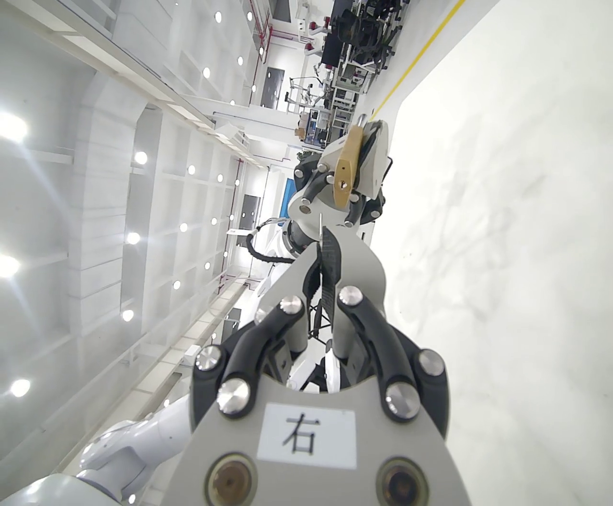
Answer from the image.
[INFO] the keyhole at (342, 184) camera depth: 16.3 centimeters
[INFO] pixel (400, 81) range from camera: 296.5 centimeters
[INFO] the padlock at (348, 163)-to-pixel (413, 265) depth gap: 22.2 centimeters
[INFO] distance from the keyhole at (342, 184) to the padlock at (348, 163): 1.7 centimeters
[INFO] viewer distance to pixel (422, 273): 33.9 centimeters
[INFO] proximity winner pixel (148, 47) vs pixel (475, 377): pixel (475, 377)
[INFO] point-to-point distance pixel (271, 183)–pixel (475, 377): 660.4 centimeters
[INFO] Euclidean distance pixel (400, 81) to pixel (148, 47): 369.3 centimeters
